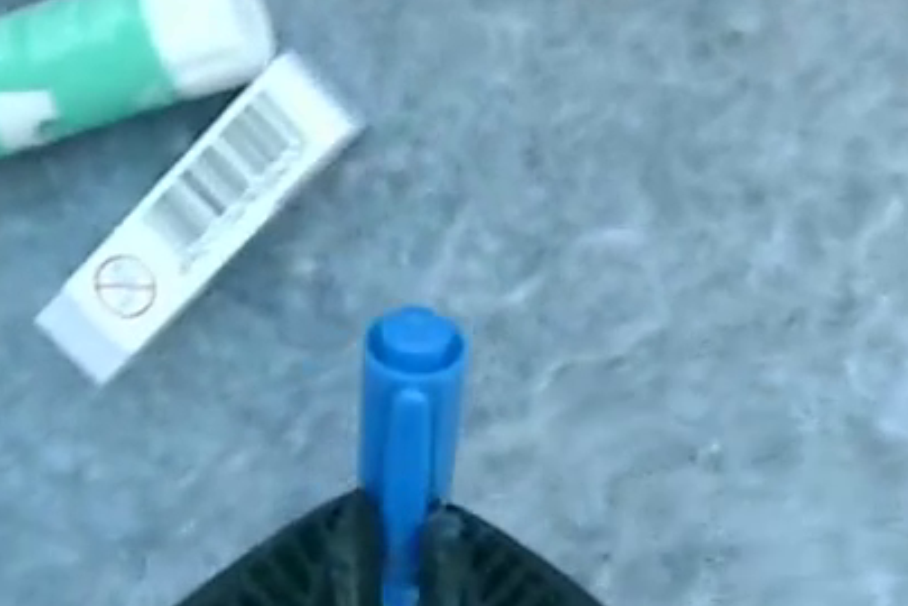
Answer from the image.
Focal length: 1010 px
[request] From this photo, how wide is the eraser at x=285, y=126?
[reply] about 15 millimeters
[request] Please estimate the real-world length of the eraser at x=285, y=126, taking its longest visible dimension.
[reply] about 61 millimeters
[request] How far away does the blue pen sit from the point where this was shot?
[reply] about 109 millimeters
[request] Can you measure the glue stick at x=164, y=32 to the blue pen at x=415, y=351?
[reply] about 70 millimeters
